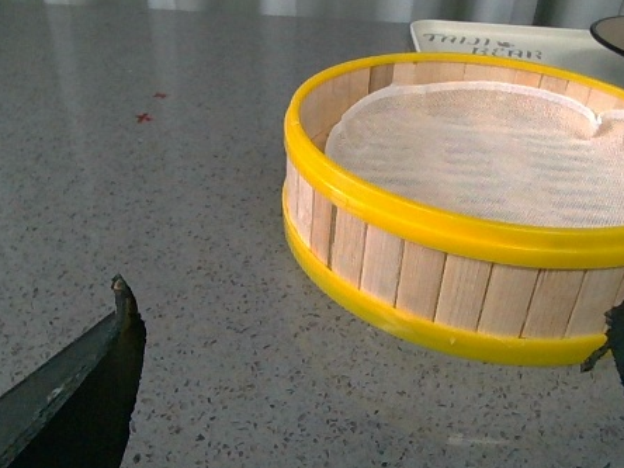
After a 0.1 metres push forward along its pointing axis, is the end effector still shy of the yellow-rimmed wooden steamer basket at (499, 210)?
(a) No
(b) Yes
(b)
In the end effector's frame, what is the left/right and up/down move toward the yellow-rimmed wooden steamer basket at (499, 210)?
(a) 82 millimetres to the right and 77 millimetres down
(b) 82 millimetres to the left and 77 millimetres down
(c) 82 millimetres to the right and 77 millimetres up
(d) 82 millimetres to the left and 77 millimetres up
(a)
